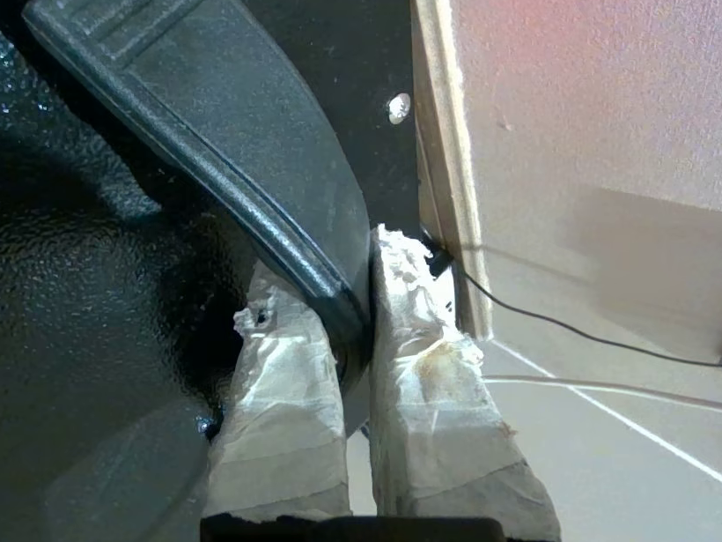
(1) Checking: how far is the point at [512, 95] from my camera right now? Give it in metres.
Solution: That's 0.448 metres.
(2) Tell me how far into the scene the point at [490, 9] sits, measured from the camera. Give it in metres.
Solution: It's about 0.398 metres away.
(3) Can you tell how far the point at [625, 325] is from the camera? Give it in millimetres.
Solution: About 592 millimetres.
